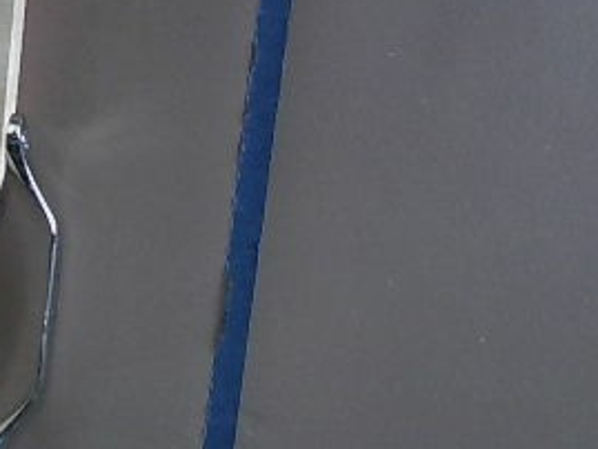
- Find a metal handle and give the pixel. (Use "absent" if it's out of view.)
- 52,272
